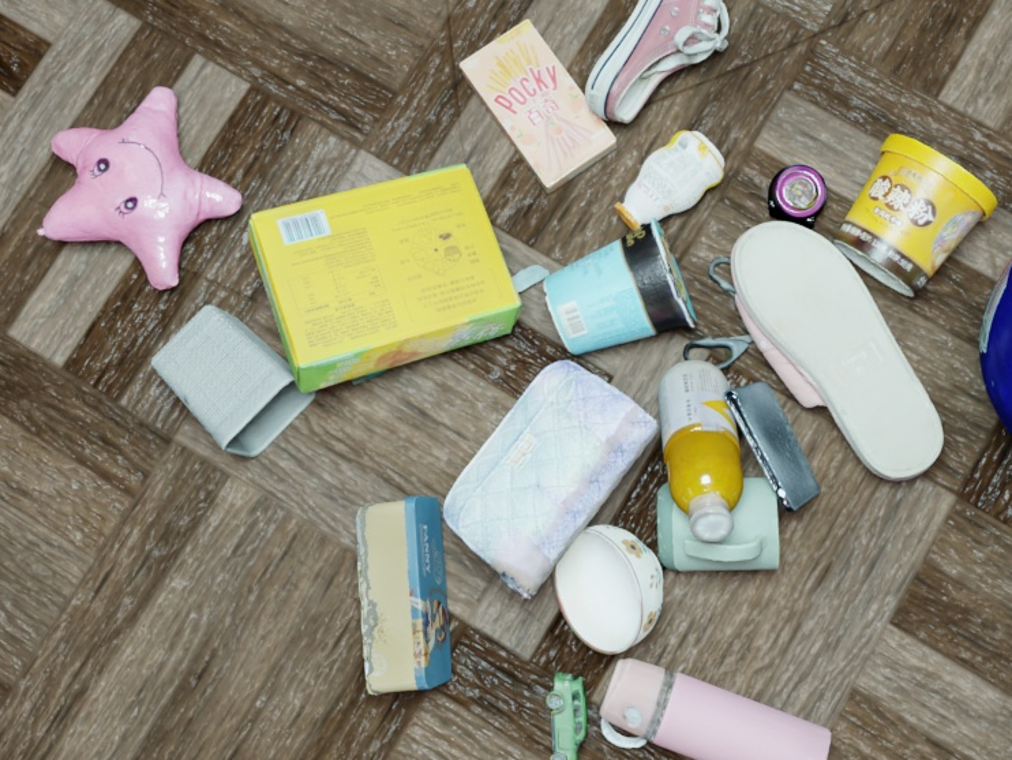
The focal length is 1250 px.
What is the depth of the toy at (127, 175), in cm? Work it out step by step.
Endpoints: (70, 127), (173, 287)
Real span ≈ 18.3 cm
Span in pixels = √((173 - 70)² + (287 - 127)²) = 190 px
Distance = focal length × real span / span in pixels = 1250 × 18.3 / 190 = 120.4 cm
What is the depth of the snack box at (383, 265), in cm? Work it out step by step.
Endpoints: (271, 308), (498, 241)
Real span ≈ 21.7 cm
Span in pixels = √((498 - 271)² + (308 - 241)²) = 237 px
Distance = focal length × real span / span in pixels = 1250 × 21.7 / 237 = 114.5 cm
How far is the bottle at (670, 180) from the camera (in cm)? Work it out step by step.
Endpoints: (625, 224), (712, 142)
Real span ≈ 11.4 cm
Span in pixels = √((712 - 625)² + (224 - 142)²) = 120 px
Distance = focal length × real span / span in pixels = 1250 × 11.4 / 120 = 118.8 cm
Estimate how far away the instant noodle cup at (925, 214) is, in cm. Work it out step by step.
Endpoints: (950, 158), (871, 275)
Real span ≈ 13.1 cm
Span in pixels = √((950 - 871)² + (275 - 158)²) = 141 px
Distance = focal length × real span / span in pixels = 1250 × 13.1 / 141 = 116.1 cm
